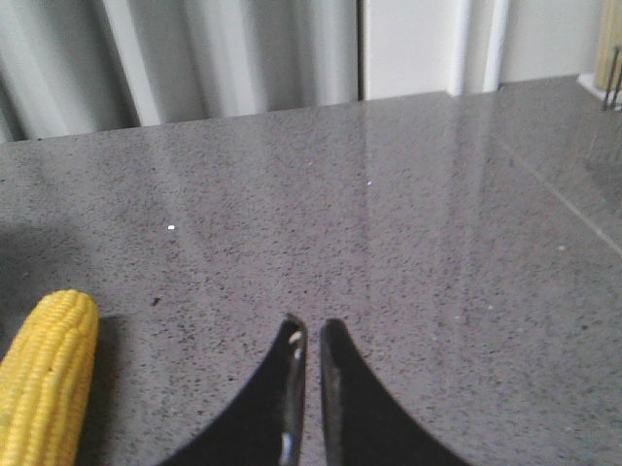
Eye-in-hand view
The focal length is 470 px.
**camera to the pale wall panel seen at [427, 44] distance pls
(A) 0.95 meters
(B) 0.65 meters**
B

**Please report the distance between the lens and the point at [274, 445].
(A) 0.03 meters
(B) 0.07 meters
(C) 0.05 meters**
B

**Given the point at [384, 354] and the point at [519, 70], return the one closer to the camera.
(A) the point at [384, 354]
(B) the point at [519, 70]**
A

**The point at [509, 315] is how far from the camera?
(A) 0.32 meters
(B) 0.63 meters
(C) 0.45 meters
(D) 0.88 meters**
A

**From where this photo was taken, how far away is the point at [496, 277]?
(A) 0.35 meters
(B) 0.18 meters**
A

**Tell me how far it is between the pale wall panel seen at [427, 44] and the point at [519, 70].
(A) 0.10 meters
(B) 0.22 meters
(C) 0.15 meters
(D) 0.32 meters**
C

**checking depth order, the point at [82, 204] or the point at [366, 333] nearer the camera?
(A) the point at [366, 333]
(B) the point at [82, 204]**
A

